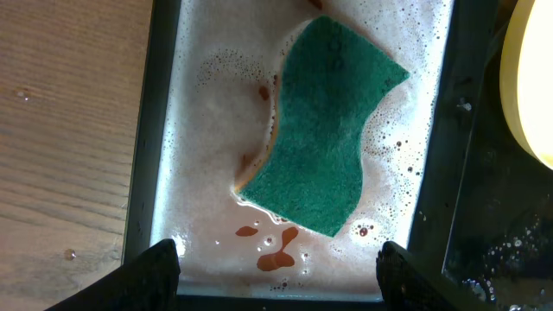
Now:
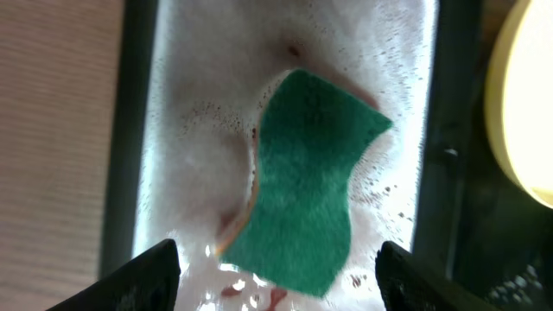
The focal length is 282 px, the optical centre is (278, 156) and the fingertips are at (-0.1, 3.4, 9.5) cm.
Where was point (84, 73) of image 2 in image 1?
[116, 12]
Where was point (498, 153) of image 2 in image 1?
[507, 114]
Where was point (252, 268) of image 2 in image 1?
[269, 203]
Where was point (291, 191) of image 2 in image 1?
[310, 133]
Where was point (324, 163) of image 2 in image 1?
[342, 108]
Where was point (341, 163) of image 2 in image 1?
[358, 110]
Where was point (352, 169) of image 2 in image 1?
[367, 119]
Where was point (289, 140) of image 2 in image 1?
[309, 84]
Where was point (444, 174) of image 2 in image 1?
[455, 127]
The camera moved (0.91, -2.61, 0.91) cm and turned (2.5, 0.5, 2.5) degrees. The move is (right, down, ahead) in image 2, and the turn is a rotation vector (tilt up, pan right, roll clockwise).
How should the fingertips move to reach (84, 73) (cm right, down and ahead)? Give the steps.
In image 1: (116, 12)
Lens distortion: small
Corrected for the turn = (116, 12) rotated by (-2.5, -0.5, -2.5) degrees = (110, 34)
Disparity in y = 34 - 73 = -39 px
Pixels from centre = 34 - 156 = -122 px
Depth = (focal length · move down - pixels from centre · move ahead) / disparity = (282 · (-2.61) - (-122) · 0.91) / (-39) = (-736.02 - (-111.02)) / (-39) = -625 / (-39) = 16.0 cm
Right of the camera ≈ -11.2 cm
Down from the camera ≈ -4.7 cm
Offset = (right, down, depth) - fingertips = (-11.2, -4.7, 16.0) - (-0.1, 3.4, 9.5) = (-11.1, -8.1, 6.5) cm
Would the fingertips close on that exact spot? no
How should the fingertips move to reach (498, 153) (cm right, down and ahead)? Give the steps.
In image 1: (507, 114)
Lens distortion: small
Corrected for the turn = (507, 114) rotated by (-2.5, -0.5, -2.5) degrees = (500, 117)
Disparity in y = 117 - 153 = -36 px
Pixels from centre = 117 - 156 = -39 px
Depth = (focal length · move down - pixels from centre · move ahead) / disparity = (282 · (-2.61) - (-39) · 0.91) / (-36) = (-736.02 - (-35.49)) / (-36) = -700.53 / (-36) = 19.5 cm
Right of the camera ≈ 15.4 cm
Down from the camera ≈ -0.2 cm
Offset = (right, down, depth) - fingertips = (15.4, -0.2, 19.5) - (-0.1, 3.4, 9.5) = (15.5, -3.6, 10.0) cm
Would the fingertips close on that exact spot? no
